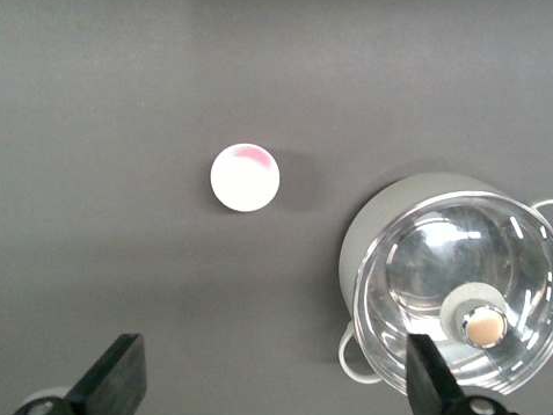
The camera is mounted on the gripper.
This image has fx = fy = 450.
**Question:** How much more depth does point (x=479, y=133) have than the round knob at pixel (x=485, y=325), in centimetres?
**Answer:** 14.9 cm.

**Question:** If I drew a straight line from point (x=400, y=48) to the round knob at pixel (x=485, y=325), how long would it be, in centimetres?
**Answer:** 34.1 cm.

**Question:** distance camera point (x=370, y=35)
In centimetres, please.
**Answer:** 54.7 cm.

